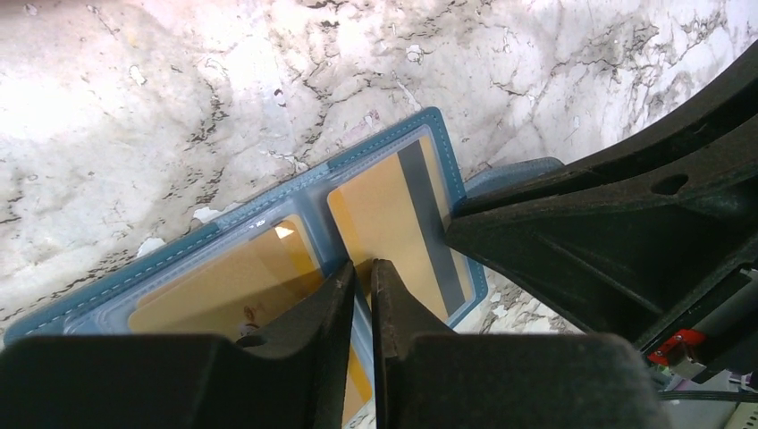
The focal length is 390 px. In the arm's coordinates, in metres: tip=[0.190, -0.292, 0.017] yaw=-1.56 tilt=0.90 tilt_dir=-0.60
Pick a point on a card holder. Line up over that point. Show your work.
Card holder: at (361, 210)
Spot straight below the gripper: (352, 262)
Error right in the image ≈ 0.002 m
Error up in the image ≈ 0.022 m
Image right, in the arm's axes = (cos(yaw), sin(yaw)) = (cos(-1.56), sin(-1.56)) = (0.011, -1.000)
Image up, in the arm's axes = (-sin(yaw), cos(yaw)) = (1.000, 0.011)
Move = error right · image right + error up · image up = 0.002 · (0.011, -1.000) + 0.022 · (1.000, 0.011) = (0.022, -0.002) m
Goal = tip + move = (0.190, -0.292) + (0.022, -0.002) = (0.212, -0.294) m
Length of the move = √(0.022² + (-0.002)²) = 0.022 m
Lined up to begin with (within 0.02 m)? 0.022 ≥ 0.02, so no
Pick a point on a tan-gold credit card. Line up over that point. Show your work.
Tan-gold credit card: at (391, 205)
Spot straight below the gripper: (352, 262)
Error right in the image ≈ 0.016 m
Error up in the image ≈ 0.023 m
Image right, in the arm's axes = (cos(yaw), sin(yaw)) = (cos(-1.56), sin(-1.56)) = (0.011, -1.000)
Image up, in the arm's axes = (-sin(yaw), cos(yaw)) = (1.000, 0.011)
Move = error right · image right + error up · image up = 0.016 · (0.011, -1.000) + 0.023 · (1.000, 0.011) = (0.023, -0.016) m
Goal = tip + move = (0.190, -0.292) + (0.023, -0.016) = (0.213, -0.308) m
Length of the move = √(0.023² + (-0.016)²) = 0.028 m
Lined up to begin with (within 0.02 m)? 0.028 ≥ 0.02, so no
